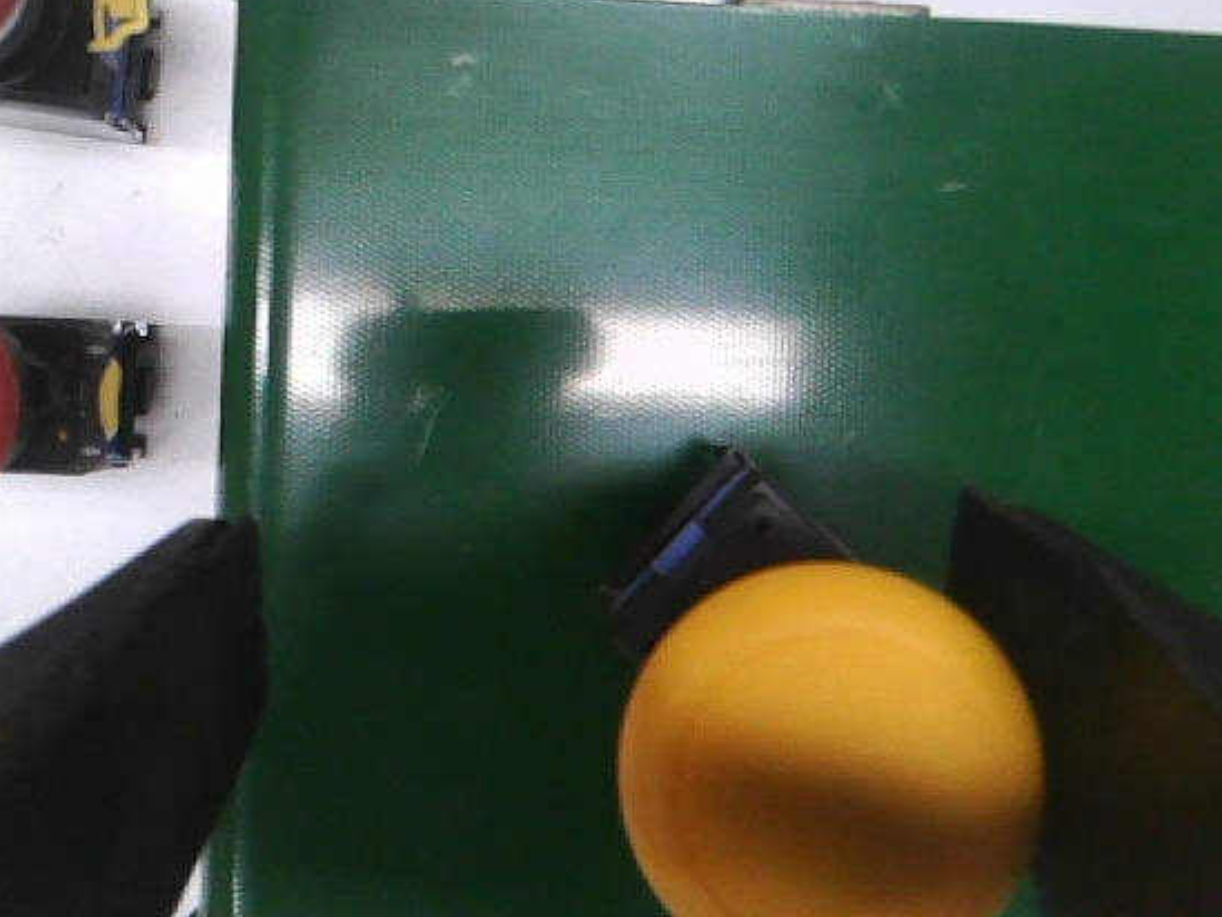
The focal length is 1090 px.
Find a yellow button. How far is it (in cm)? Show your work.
Pixel: (831, 744)
Edges: (622, 738), (1038, 738)
Size in the image = 1038 − 622 = 416 px
Physical size ≈ 3.9 cm
Depth = focal length × physical size / size in the image = 1090 × 3.9 / 416 = 10.2 cm
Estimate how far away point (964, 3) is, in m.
0.25
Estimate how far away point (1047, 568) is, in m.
0.10
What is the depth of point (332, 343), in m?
0.17
